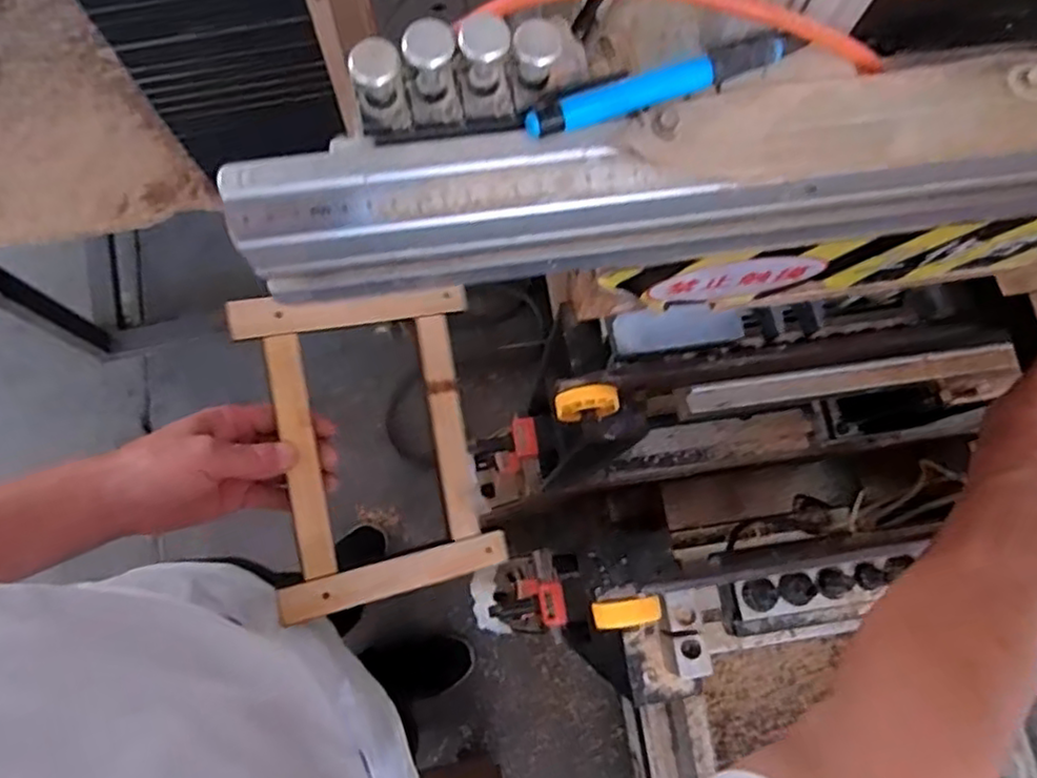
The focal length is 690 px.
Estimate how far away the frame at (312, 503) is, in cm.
53.5
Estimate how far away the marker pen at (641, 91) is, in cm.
28.1
